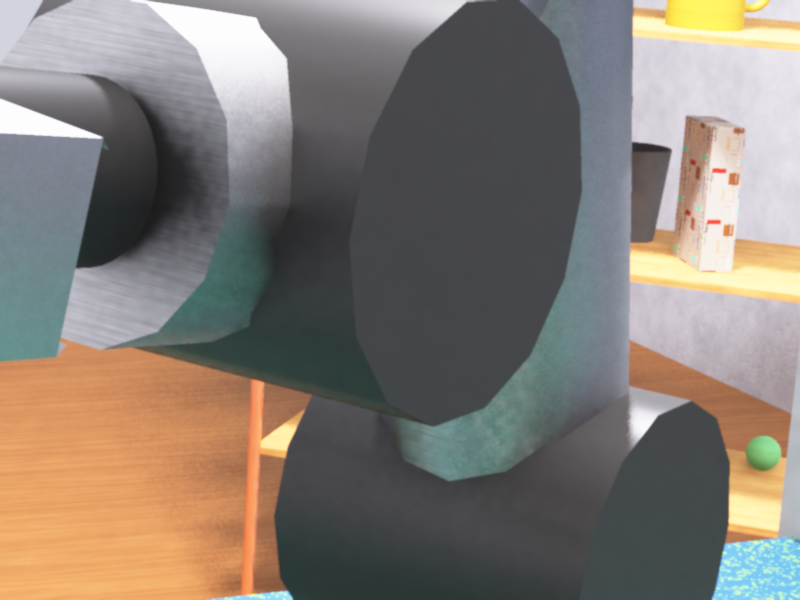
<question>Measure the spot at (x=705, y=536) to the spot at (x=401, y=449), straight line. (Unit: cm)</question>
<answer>10.7 centimetres</answer>
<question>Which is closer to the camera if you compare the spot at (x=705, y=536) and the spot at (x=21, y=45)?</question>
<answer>the spot at (x=21, y=45)</answer>
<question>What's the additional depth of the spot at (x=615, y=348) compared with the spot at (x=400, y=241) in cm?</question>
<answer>15.3 centimetres</answer>
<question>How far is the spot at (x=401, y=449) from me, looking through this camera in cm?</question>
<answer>60.0 centimetres</answer>
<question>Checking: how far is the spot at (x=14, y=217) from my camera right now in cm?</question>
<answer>33.7 centimetres</answer>
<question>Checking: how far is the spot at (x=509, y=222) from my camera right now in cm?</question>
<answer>47.4 centimetres</answer>
